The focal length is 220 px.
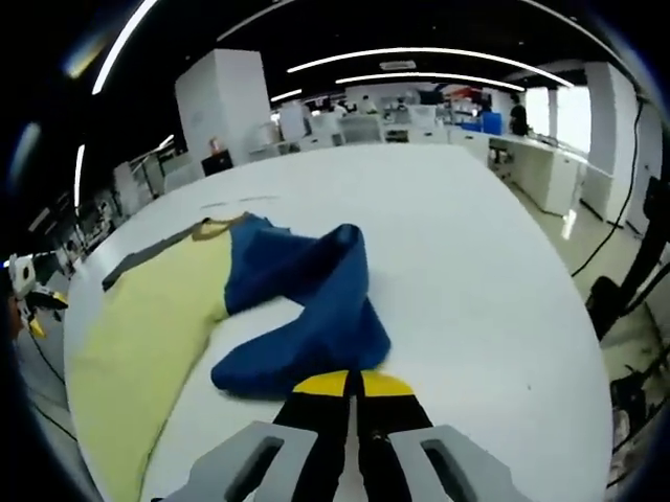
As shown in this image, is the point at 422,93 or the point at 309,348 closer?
the point at 309,348

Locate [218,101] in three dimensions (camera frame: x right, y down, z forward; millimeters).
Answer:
(-1714, -2225, 2011)

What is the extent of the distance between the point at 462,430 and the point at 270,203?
39.3cm

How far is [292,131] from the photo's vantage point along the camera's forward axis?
213.1 centimetres

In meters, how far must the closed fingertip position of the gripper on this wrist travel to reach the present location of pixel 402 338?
0.028

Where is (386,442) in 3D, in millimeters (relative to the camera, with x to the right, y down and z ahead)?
(13, 55, 53)

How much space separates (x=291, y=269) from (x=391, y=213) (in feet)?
0.483

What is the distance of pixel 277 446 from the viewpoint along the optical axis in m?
0.050

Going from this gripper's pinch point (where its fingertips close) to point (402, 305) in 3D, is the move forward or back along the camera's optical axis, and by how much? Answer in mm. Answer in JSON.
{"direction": "forward", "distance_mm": 28}

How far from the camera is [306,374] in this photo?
0.111 metres

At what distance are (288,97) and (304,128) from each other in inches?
140.41

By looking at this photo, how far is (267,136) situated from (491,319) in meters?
2.852

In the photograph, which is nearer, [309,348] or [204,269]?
[309,348]

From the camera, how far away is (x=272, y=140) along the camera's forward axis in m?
2.308

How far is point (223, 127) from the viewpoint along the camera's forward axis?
7.264 ft

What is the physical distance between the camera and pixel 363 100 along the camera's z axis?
4.579 m

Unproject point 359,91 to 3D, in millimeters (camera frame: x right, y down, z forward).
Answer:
(372, -4552, 4455)

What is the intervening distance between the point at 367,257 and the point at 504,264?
131 mm

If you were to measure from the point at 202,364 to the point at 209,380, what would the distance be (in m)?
0.017

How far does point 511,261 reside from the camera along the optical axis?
6.58 inches

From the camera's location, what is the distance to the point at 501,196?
0.268 meters

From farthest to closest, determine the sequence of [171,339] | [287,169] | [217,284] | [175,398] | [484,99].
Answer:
[484,99] > [287,169] > [217,284] > [171,339] > [175,398]

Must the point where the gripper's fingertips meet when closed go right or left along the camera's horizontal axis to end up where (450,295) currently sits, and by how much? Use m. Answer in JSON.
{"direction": "right", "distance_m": 0.069}

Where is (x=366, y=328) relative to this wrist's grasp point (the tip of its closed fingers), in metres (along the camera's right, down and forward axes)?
(0.002, -0.018, 0.003)

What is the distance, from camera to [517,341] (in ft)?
0.365

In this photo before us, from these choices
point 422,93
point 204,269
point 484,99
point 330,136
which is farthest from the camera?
point 422,93

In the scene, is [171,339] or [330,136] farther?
[330,136]
